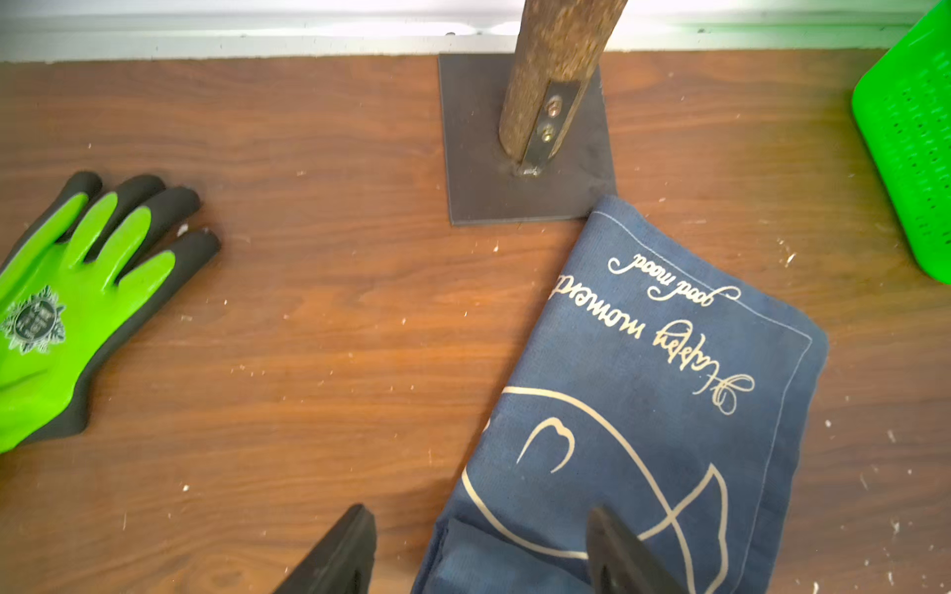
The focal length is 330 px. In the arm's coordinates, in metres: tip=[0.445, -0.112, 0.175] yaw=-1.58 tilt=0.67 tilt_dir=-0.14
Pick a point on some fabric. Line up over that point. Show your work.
Fabric: at (649, 415)
Where the gripper would land: (453, 424)
Gap right in the picture ≈ 0.145 m
Gap up in the picture ≈ 0.005 m
Picture right, in the arm's axes = (cos(yaw), sin(yaw)) = (cos(-1.58), sin(-1.58)) = (-0.009, -1.000)
Picture up, in the arm's axes = (-sin(yaw), cos(yaw)) = (1.000, -0.009)
Move = gap right × picture right + gap up × picture up = 0.145 × (-0.009, -1.000) + 0.005 × (1.000, -0.009) = (0.004, -0.145) m
New position = tip + move = (0.445, -0.112) + (0.004, -0.145) = (0.449, -0.257) m
Length of the move = √(0.004² + (-0.145)²) = 0.145 m
Lined up already (within 0.02 m)? 0.145 ≥ 0.02, so no
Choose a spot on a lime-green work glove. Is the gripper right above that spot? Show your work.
Lime-green work glove: at (87, 287)
Where the gripper would land: (453, 424)
Gap right in the picture ≈ -0.248 m
Gap up in the picture ≈ 0.089 m
Picture right, in the arm's axes = (cos(yaw), sin(yaw)) = (cos(-1.58), sin(-1.58)) = (-0.009, -1.000)
Picture up, in the arm's axes = (-sin(yaw), cos(yaw)) = (1.000, -0.009)
Move = gap right × picture right + gap up × picture up = -0.248 × (-0.009, -1.000) + 0.089 × (1.000, -0.009) = (0.091, 0.247) m
New position = tip + move = (0.445, -0.112) + (0.091, 0.247) = (0.536, 0.135) m
Length of the move = √(0.091² + 0.247²) = 0.263 m
Lined up (within 0.02 m)? 0.263 ≥ 0.02, so no
